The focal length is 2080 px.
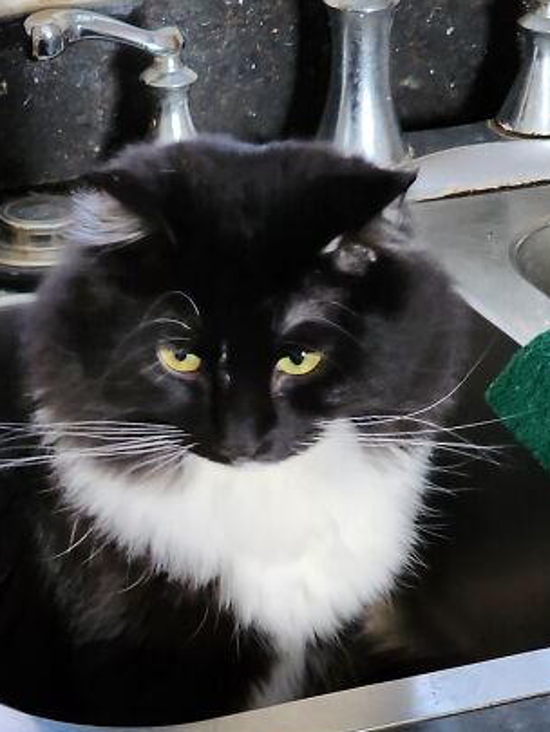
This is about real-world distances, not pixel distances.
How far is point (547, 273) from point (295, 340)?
0.40 meters

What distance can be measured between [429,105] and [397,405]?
45 centimetres

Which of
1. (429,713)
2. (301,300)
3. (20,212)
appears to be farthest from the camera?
(20,212)

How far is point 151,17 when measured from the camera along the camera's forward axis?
4.51ft

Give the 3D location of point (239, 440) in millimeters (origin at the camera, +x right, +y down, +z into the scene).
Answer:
(-17, 36, 1006)

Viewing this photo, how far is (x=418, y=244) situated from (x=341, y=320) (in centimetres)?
9

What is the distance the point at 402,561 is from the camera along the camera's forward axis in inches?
42.9

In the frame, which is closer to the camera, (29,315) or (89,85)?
(29,315)

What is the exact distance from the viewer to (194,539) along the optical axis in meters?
1.04

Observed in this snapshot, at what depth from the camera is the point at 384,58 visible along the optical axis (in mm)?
1356

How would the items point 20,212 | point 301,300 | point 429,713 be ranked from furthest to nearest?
point 20,212 → point 301,300 → point 429,713

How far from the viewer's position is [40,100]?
1.36 m

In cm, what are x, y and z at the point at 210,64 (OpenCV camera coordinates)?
(-4, -20, 140)

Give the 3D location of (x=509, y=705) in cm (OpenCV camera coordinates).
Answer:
(10, 14, 86)

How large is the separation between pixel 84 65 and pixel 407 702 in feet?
2.07

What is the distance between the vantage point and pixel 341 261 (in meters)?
1.05

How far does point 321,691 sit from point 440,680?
0.13 metres

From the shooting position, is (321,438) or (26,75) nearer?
(321,438)

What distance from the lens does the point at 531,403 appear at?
116cm

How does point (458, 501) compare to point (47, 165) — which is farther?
point (47, 165)

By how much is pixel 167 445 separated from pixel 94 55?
416mm

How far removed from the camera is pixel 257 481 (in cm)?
105

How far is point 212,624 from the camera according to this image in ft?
3.34
